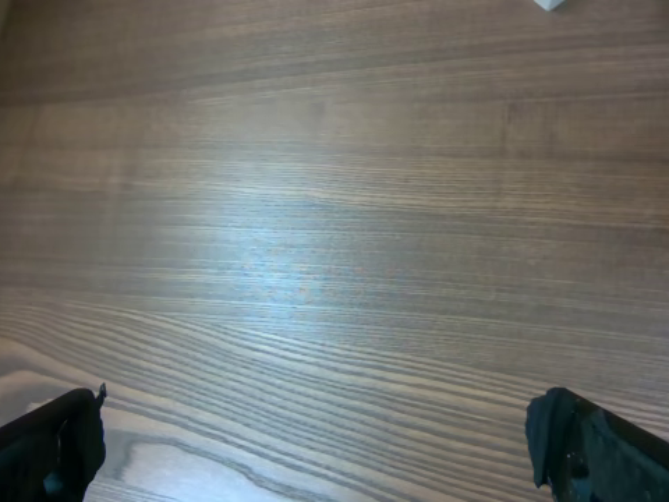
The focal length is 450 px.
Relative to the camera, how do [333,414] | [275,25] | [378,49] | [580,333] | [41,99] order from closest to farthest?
[580,333] → [333,414] → [378,49] → [275,25] → [41,99]

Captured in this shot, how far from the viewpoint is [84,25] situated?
538 mm

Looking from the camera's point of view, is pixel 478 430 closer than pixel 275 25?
Yes

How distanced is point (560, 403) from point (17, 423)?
100 mm

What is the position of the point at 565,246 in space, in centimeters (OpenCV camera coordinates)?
(17.6, -0.4, 34.8)

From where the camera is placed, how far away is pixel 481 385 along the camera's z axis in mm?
341

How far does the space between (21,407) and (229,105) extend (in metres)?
0.367

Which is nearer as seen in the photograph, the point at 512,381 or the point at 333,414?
the point at 512,381

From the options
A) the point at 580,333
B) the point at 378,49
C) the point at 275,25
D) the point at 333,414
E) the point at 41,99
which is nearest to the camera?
the point at 580,333

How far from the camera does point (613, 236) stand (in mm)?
341

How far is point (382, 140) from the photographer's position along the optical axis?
1.330 feet

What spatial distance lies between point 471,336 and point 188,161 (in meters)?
0.314

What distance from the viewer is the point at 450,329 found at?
1.165ft

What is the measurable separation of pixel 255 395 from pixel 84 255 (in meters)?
0.238

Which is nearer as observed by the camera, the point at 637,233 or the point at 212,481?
the point at 637,233

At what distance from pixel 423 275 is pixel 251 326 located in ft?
0.506

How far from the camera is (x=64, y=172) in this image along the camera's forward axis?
493 mm

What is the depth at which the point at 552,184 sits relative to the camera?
36.0cm

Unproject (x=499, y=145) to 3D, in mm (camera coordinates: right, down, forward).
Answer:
(137, -87, 378)

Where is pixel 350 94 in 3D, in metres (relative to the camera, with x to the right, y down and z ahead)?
(0.015, -0.147, 0.424)

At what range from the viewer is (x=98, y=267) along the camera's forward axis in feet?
1.484

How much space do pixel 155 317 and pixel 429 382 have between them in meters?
0.256

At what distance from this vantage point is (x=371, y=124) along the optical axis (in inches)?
16.20
